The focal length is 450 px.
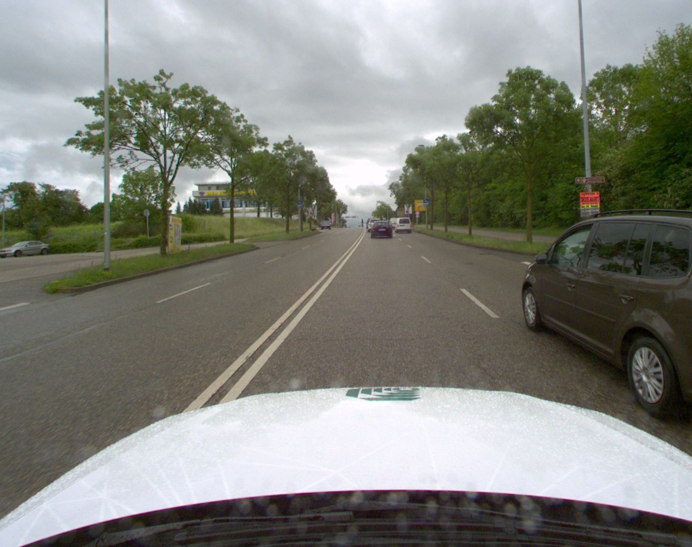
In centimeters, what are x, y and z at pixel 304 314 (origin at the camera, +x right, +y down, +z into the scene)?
(-65, 63, 756)

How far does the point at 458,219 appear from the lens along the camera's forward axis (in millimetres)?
67441

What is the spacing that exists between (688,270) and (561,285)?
1919 mm

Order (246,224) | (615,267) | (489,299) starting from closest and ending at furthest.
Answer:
(615,267), (489,299), (246,224)

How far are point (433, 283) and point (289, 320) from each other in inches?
186

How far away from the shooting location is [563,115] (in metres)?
17.7

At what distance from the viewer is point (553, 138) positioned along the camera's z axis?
61.3 ft

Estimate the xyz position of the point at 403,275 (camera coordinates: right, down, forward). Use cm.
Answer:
(161, 3, 1240)

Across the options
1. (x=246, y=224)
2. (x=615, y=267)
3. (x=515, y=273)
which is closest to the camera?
(x=615, y=267)

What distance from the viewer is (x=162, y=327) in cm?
718

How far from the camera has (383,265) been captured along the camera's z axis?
1530 cm

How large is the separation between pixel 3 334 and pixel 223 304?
3258 mm

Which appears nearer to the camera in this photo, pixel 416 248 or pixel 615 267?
pixel 615 267

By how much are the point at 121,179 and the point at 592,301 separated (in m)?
42.7

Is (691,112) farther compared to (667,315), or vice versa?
(691,112)

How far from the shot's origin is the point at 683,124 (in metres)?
16.5

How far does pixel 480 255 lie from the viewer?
18528mm

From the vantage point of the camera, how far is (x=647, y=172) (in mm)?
19896

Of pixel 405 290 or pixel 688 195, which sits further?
pixel 688 195

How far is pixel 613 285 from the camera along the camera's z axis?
12.9 feet

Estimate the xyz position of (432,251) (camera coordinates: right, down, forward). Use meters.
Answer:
(4.14, -1.05, 20.97)

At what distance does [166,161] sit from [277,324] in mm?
15953

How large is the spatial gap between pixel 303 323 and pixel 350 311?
96 cm
